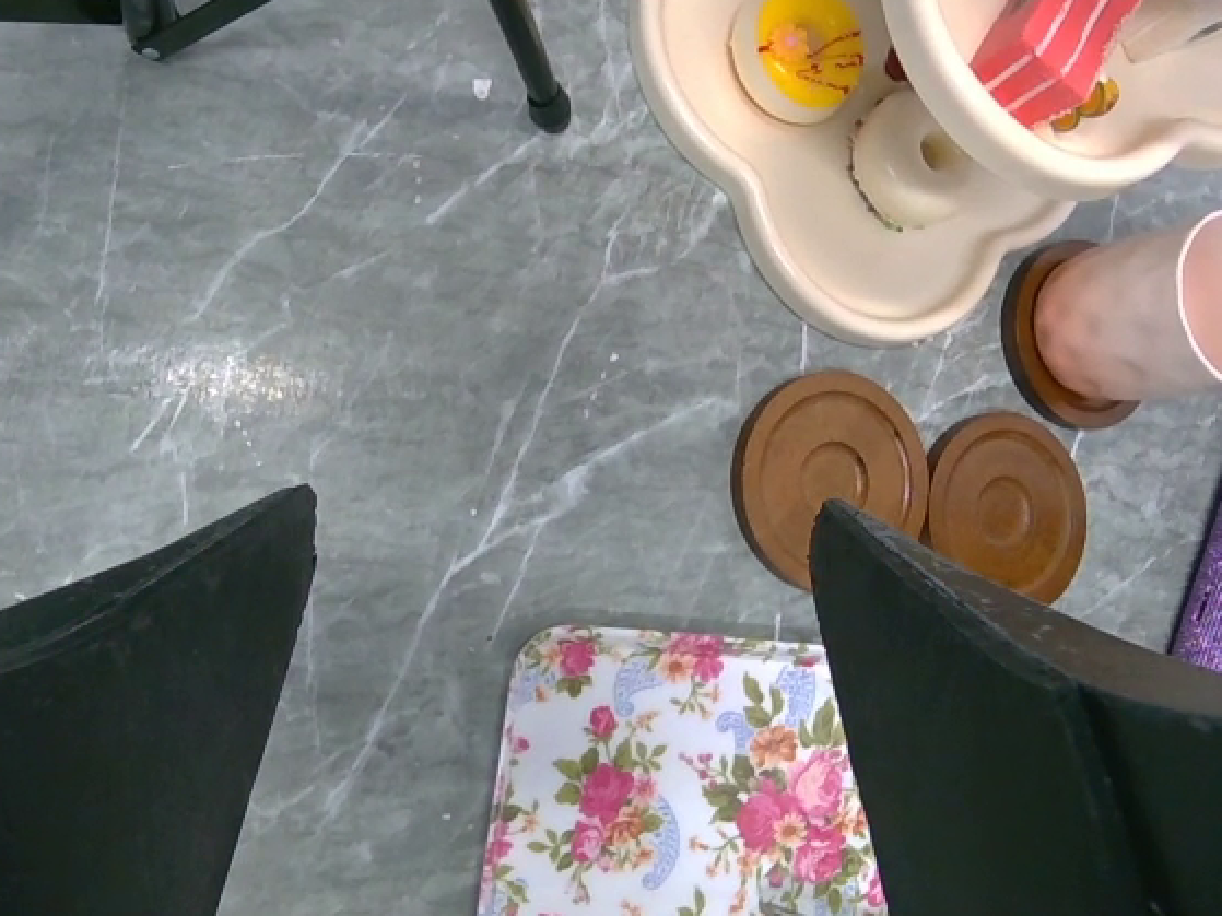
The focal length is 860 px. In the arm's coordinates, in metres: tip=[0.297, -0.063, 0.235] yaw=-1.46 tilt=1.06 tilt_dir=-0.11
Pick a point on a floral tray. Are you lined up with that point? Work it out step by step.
Floral tray: pixel (676, 792)
Going straight down, the gripper lands at: (386, 519)
Gap right in the picture ≈ 0.134 m
Gap up in the picture ≈ -0.120 m
Picture right, in the arm's axes = (cos(yaw), sin(yaw)) = (cos(-1.46), sin(-1.46)) = (0.111, -0.994)
Picture up, in the arm's axes = (-sin(yaw), cos(yaw)) = (0.994, 0.111)
Move = gap right × picture right + gap up × picture up = 0.134 × (0.111, -0.994) + (-0.120) × (0.994, 0.111) = (-0.104, -0.147) m
Goal = tip + move = (0.297, -0.063) + (-0.104, -0.147) = (0.193, -0.210) m
Distance to move = √((-0.104)² + (-0.147)²) = 0.180 m
Lined up (within 0.02 m)? 0.180 ≥ 0.02, so no
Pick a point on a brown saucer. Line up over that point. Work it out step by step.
Brown saucer: pixel (827, 436)
Going straight down, the gripper lands at: (386, 519)
Gap right in the picture ≈ 0.210 m
Gap up in the picture ≈ 0.045 m
Picture right, in the arm's axes = (cos(yaw), sin(yaw)) = (cos(-1.46), sin(-1.46)) = (0.111, -0.994)
Picture up, in the arm's axes = (-sin(yaw), cos(yaw)) = (0.994, 0.111)
Move = gap right × picture right + gap up × picture up = 0.210 × (0.111, -0.994) + 0.045 × (0.994, 0.111) = (0.068, -0.204) m
Goal = tip + move = (0.297, -0.063) + (0.068, -0.204) = (0.365, -0.267) m
Distance to move = √(0.068² + (-0.204)²) = 0.215 m
Already lined up (within 0.02 m)? 0.215 ≥ 0.02, so no
